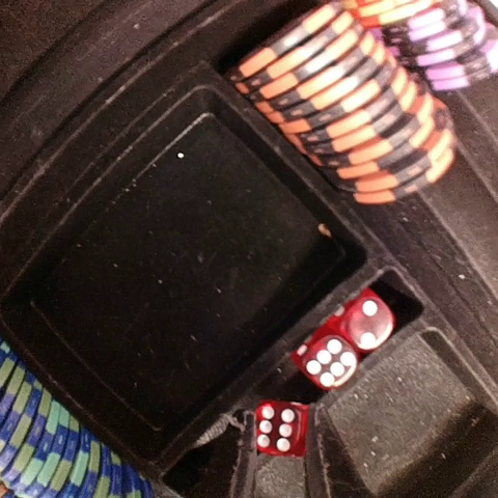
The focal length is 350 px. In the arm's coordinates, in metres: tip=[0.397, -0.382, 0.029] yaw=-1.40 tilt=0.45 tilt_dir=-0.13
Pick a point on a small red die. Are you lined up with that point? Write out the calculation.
Small red die: at (280, 419)
Spot straight below the gripper: (272, 396)
Error right in the image ≈ -0.001 m
Error up in the image ≈ 0.006 m, ignoring height (the point only appears below the landing spot because of the viewpoint)
Image right, in the arm's axes = (cos(yaw), sin(yaw)) = (cos(-1.40), sin(-1.40)) = (0.170, -0.985)
Image up, in the arm's axes = (-sin(yaw), cos(yaw)) = (0.985, 0.170)
Move = error right * image right + error up * image up = -0.001 * (0.170, -0.985) + 0.006 * (0.985, 0.170) = (0.006, 0.002) m
Target = tip + move = (0.397, -0.382) + (0.006, 0.002) = (0.403, -0.380) m
Length of the move = sqrt(0.006^2 + 0.002^2) = 0.006 m
Lined up (within 0.02 m)? 0.006 < 0.02, so yes
